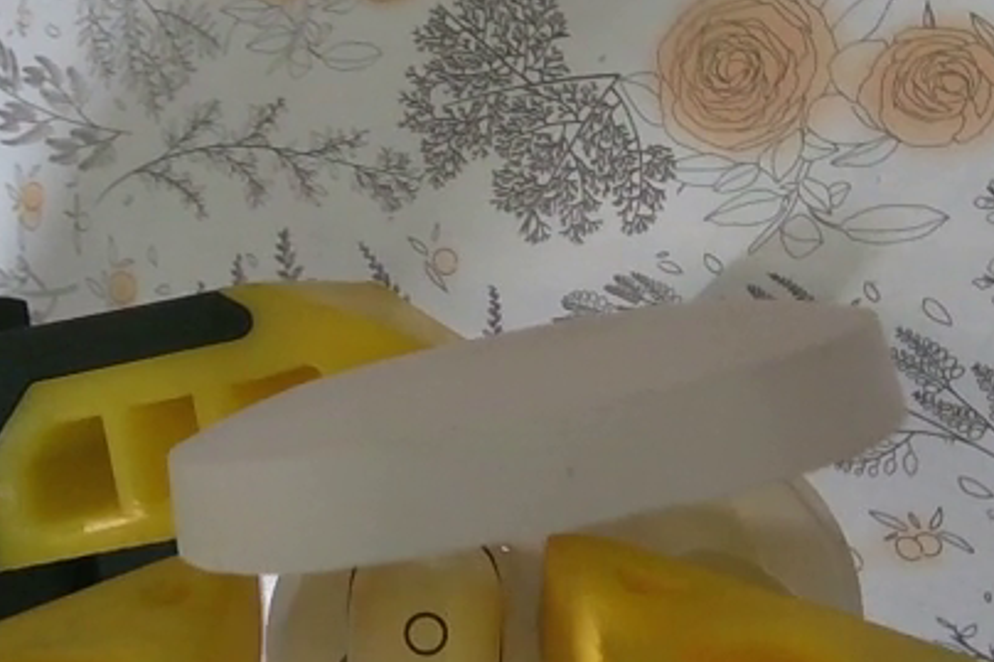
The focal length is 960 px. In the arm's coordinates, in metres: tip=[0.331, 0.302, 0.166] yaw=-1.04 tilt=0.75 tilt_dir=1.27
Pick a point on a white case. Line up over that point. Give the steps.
White case: pixel (547, 424)
Spot straight below the gripper: (405, 586)
Offset right in the image ~ 0.025 m
Offset up in the image ~ 0.019 m
Image right, in the arm's axes = (cos(yaw), sin(yaw)) = (cos(-1.04), sin(-1.04)) = (0.506, -0.862)
Image up, in the arm's axes = (-sin(yaw), cos(yaw)) = (0.862, 0.506)
Move = offset right * image right + offset up * image up = 0.025 * (0.506, -0.862) + 0.019 * (0.862, 0.506) = (0.029, -0.012) m
New position = tip + move = (0.331, 0.302) + (0.029, -0.012) = (0.360, 0.290) m
Distance to move = sqrt(0.029**2 + (-0.012)**2) = 0.031 m
Lined up to begin with (within 0.02 m)? 0.031 >= 0.02, so no
